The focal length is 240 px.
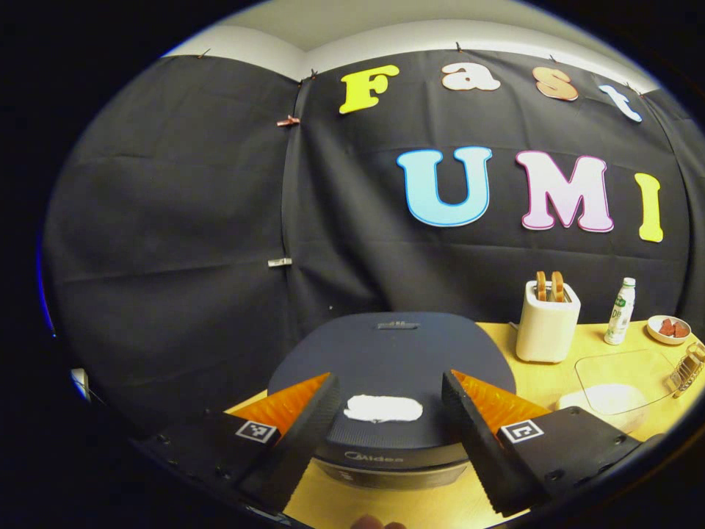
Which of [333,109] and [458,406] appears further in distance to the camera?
[333,109]

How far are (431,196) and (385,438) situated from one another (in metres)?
0.774

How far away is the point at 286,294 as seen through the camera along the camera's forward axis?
39.44 inches

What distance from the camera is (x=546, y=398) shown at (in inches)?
9.91

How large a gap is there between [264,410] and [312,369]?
0.112m

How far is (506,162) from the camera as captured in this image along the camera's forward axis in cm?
58.2

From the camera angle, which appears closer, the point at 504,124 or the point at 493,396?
the point at 493,396

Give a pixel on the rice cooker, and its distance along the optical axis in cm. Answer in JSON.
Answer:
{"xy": [391, 353], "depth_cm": 21.8}

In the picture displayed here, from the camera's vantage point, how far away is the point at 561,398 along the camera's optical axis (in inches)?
8.09

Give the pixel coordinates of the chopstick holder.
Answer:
[687,364]

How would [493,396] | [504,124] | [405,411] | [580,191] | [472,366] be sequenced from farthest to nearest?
[504,124]
[580,191]
[472,366]
[405,411]
[493,396]

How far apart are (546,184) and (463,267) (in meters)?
0.442

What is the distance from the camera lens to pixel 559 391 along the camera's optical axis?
0.252 meters

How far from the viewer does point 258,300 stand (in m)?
0.876

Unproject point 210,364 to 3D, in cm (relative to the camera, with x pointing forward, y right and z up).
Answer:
(66.1, -53.1, -39.2)

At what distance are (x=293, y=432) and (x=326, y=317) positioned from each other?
967mm

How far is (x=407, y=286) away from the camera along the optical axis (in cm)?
81.5

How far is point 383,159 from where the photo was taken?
78.9 centimetres

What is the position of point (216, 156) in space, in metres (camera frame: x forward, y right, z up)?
(0.673, -0.523, 0.439)
